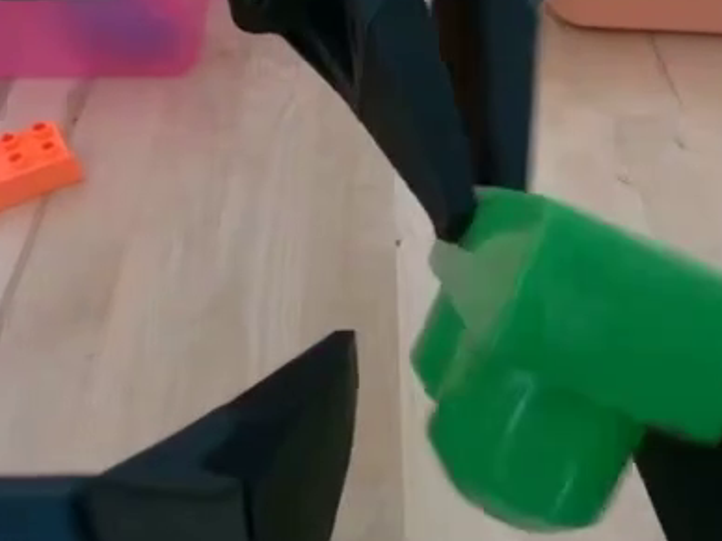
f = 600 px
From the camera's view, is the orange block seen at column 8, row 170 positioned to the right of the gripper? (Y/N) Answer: N
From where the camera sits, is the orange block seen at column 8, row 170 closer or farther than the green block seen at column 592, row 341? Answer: farther
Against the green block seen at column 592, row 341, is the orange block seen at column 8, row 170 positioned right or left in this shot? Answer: left
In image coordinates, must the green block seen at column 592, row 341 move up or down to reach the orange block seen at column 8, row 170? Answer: up
